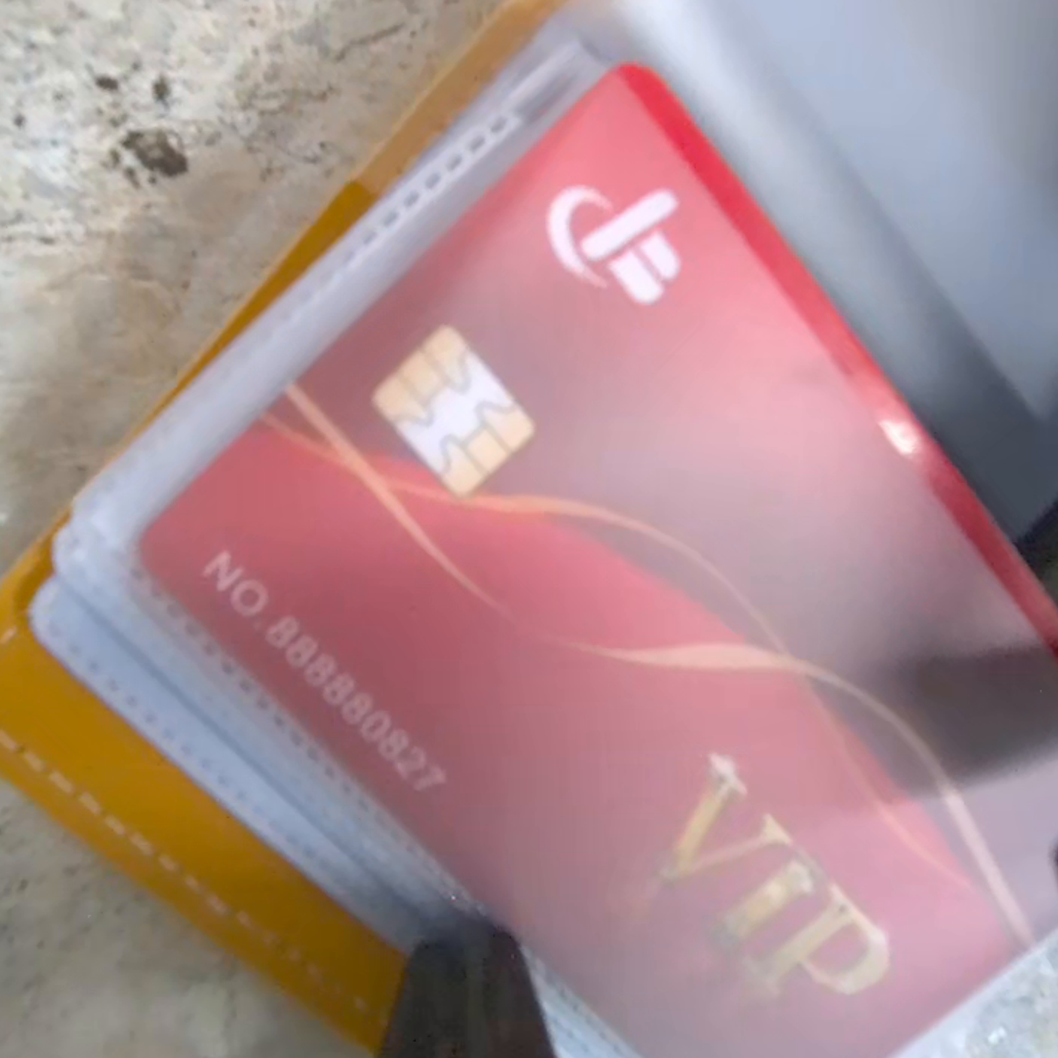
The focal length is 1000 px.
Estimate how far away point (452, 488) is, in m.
0.079
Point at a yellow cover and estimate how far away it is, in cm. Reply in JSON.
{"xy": [133, 815], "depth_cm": 8.7}
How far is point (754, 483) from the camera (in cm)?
8.0
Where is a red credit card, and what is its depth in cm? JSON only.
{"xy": [568, 648], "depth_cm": 8.2}
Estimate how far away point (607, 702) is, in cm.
8.4
